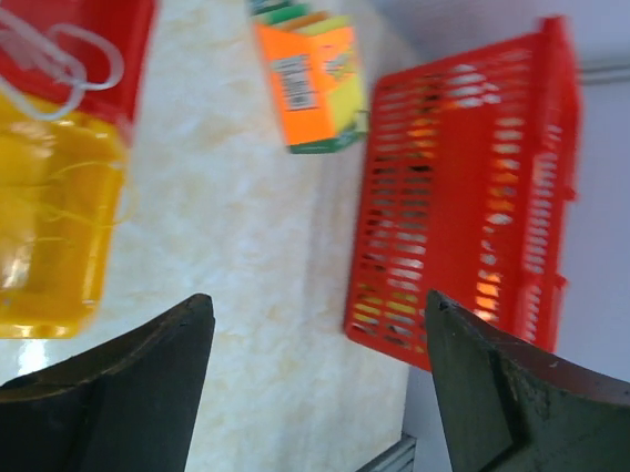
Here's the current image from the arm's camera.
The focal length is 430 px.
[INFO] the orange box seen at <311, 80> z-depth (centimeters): 42
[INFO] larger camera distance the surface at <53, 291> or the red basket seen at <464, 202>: red basket seen at <464, 202>
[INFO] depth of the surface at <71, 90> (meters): 0.23
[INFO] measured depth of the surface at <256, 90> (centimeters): 44
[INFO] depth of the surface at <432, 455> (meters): 0.87
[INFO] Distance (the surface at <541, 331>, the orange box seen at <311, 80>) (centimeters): 56
